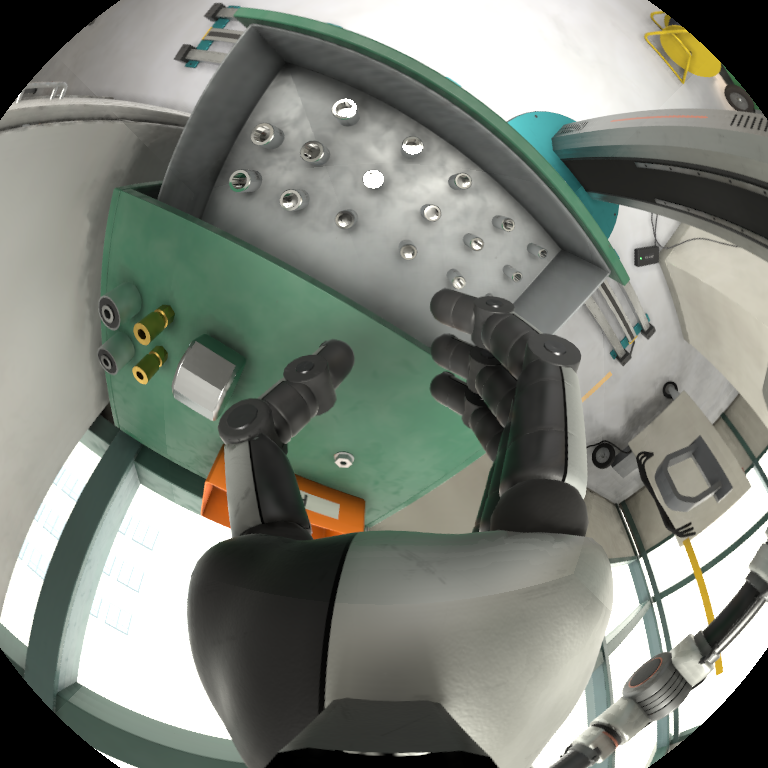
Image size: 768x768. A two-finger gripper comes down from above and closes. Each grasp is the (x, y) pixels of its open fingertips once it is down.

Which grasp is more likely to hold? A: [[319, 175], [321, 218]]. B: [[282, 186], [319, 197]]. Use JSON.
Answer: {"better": "B", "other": "slips"}

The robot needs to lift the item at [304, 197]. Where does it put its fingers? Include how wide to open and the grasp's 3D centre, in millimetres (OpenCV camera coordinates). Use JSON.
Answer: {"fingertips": [[298, 178], [301, 219]], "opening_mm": 55, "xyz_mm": [-103, -226, 282]}

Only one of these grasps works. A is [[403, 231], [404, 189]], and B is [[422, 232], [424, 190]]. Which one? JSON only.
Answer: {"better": "B", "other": "misses"}

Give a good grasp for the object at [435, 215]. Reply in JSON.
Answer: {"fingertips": [[422, 226], [434, 196]]}

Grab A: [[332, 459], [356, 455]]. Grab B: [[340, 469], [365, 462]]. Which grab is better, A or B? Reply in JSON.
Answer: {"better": "A", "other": "misses"}

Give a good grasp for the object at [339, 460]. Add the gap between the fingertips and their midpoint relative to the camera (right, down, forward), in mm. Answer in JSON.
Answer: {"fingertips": [[327, 456], [361, 460]], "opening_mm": 45, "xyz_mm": [-51, 97, 355]}

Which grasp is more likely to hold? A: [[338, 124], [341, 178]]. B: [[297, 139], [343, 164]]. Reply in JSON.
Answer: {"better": "B", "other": "slips"}

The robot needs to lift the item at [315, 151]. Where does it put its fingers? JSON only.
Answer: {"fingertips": [[306, 170], [329, 139]]}

